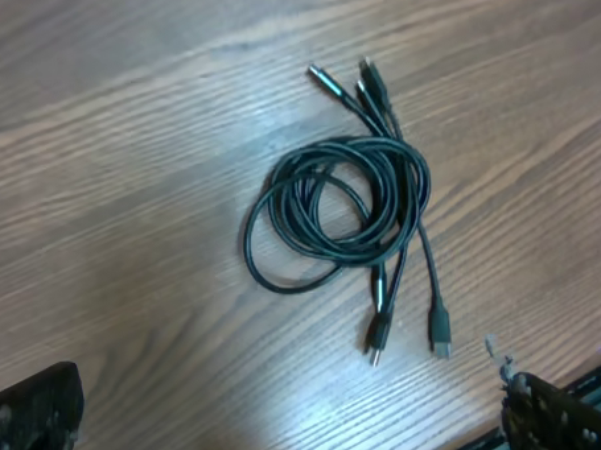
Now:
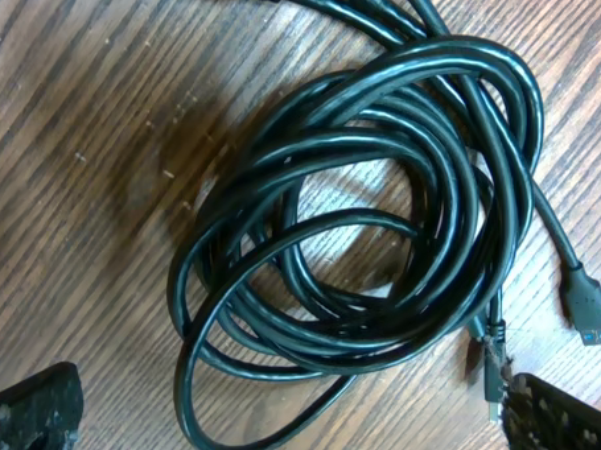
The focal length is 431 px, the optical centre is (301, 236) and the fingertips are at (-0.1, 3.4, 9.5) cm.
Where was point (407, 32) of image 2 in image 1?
[386, 133]
